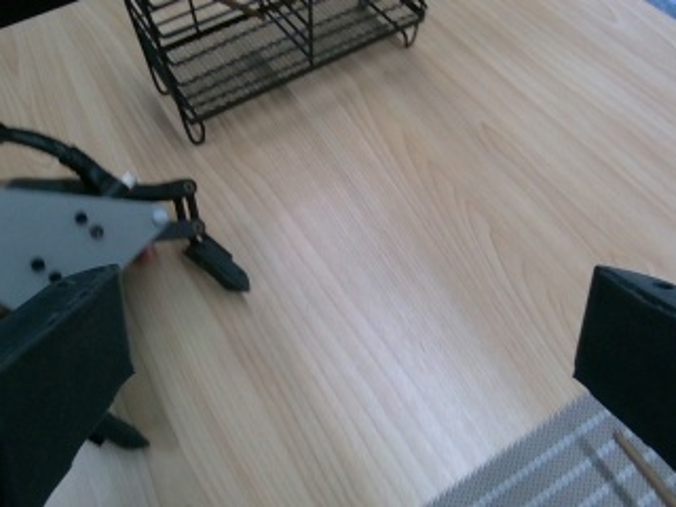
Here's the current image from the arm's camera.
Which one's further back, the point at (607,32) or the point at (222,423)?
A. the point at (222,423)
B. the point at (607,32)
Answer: B
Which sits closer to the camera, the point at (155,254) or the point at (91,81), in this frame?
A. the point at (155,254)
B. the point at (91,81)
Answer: A
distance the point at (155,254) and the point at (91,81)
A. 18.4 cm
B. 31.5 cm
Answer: A
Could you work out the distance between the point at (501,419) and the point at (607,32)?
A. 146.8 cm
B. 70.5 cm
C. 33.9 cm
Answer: C
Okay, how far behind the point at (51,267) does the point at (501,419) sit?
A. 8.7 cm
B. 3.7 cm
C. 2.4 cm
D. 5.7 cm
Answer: A
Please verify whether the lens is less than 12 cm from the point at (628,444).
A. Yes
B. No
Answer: B
